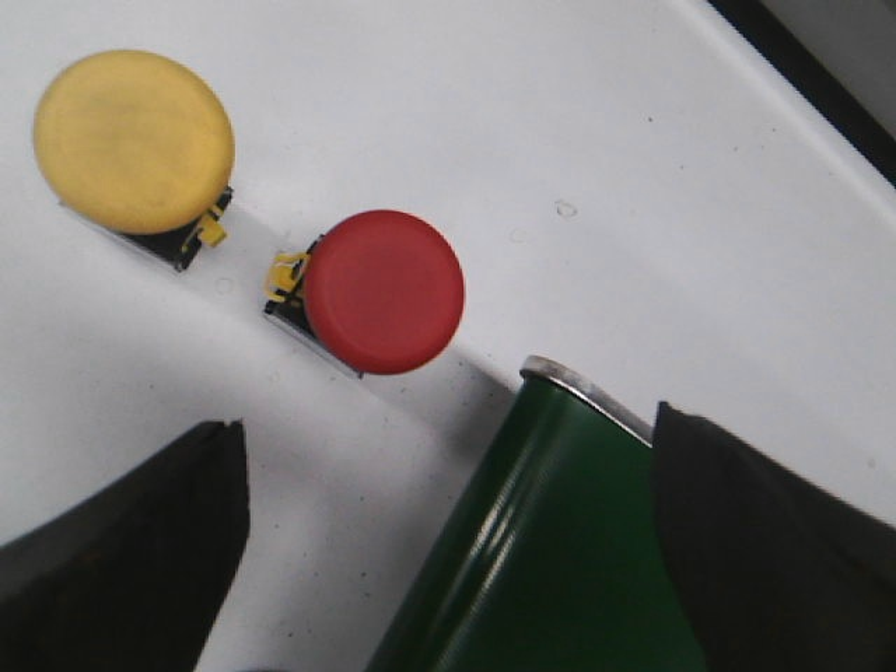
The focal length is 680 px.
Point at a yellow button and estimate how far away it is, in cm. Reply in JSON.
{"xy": [132, 132], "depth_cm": 14.2}
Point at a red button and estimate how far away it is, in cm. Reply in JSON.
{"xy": [384, 279], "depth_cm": 15.9}
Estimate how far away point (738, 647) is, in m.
0.089
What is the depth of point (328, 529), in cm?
22.3
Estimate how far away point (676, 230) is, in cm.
28.1
